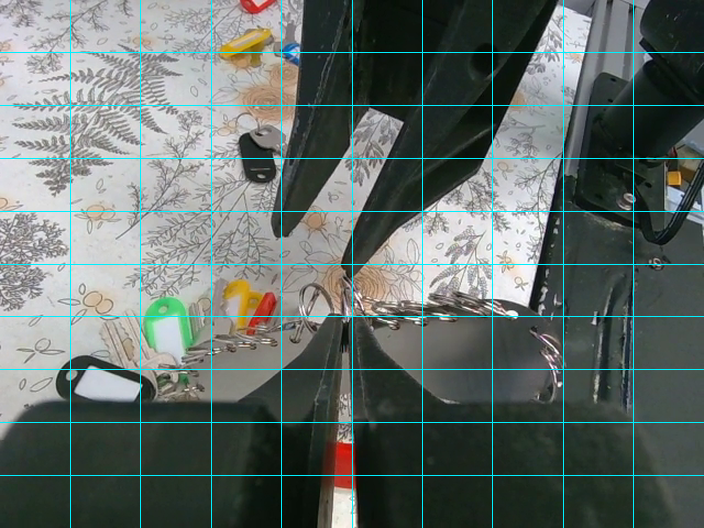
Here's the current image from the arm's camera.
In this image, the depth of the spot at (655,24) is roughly 0.300 m.
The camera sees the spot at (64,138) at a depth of 0.281 m.
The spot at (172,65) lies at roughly 0.338 m from the camera.
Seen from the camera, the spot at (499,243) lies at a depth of 0.301 m.
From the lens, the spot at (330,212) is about 0.289 m away.
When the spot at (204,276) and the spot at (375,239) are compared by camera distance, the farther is the spot at (204,276).
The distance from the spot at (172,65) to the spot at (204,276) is 0.198 m.
